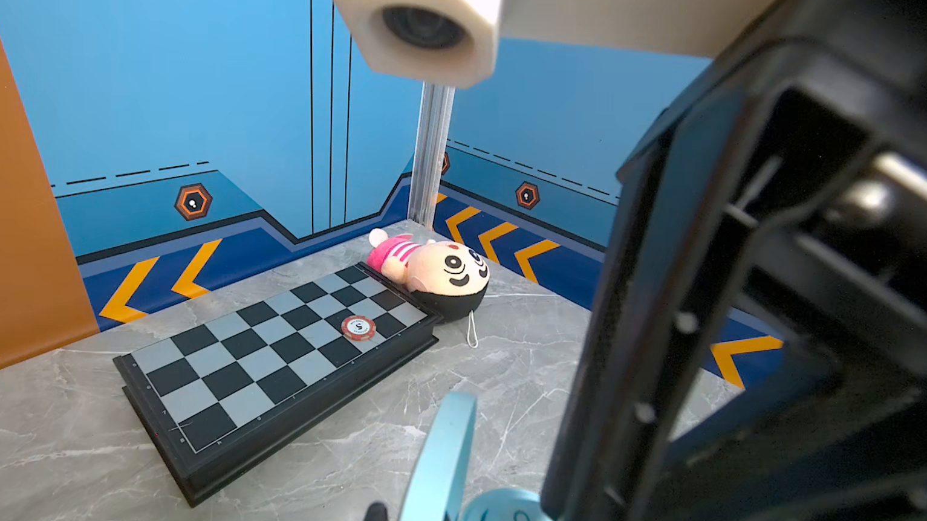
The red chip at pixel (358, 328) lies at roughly 47.1 cm from the camera.
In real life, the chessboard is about 31.0 cm long.
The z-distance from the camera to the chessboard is 38.8 cm.
